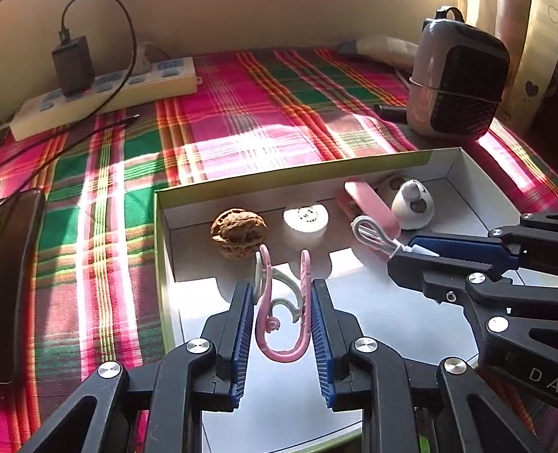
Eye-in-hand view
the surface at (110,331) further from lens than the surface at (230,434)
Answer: yes
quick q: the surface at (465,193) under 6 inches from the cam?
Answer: no
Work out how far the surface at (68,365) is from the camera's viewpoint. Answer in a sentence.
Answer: The estimated depth of the surface at (68,365) from the camera is 4.8 inches.
